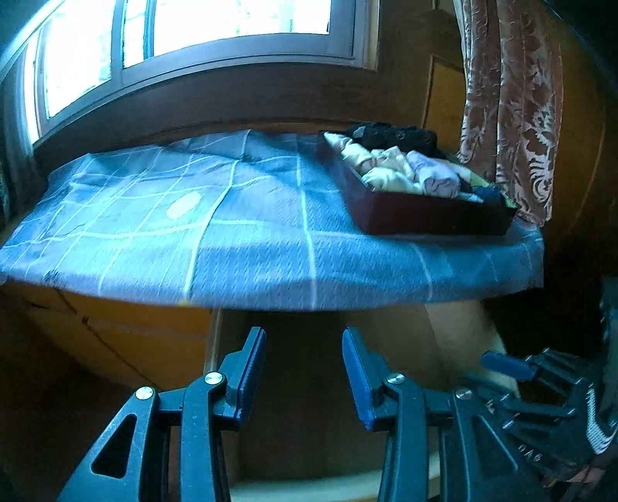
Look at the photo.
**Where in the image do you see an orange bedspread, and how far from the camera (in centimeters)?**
Can't see any orange bedspread.

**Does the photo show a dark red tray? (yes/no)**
Yes.

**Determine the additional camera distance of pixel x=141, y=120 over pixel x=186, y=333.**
12.5 centimeters.

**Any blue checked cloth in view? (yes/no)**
Yes.

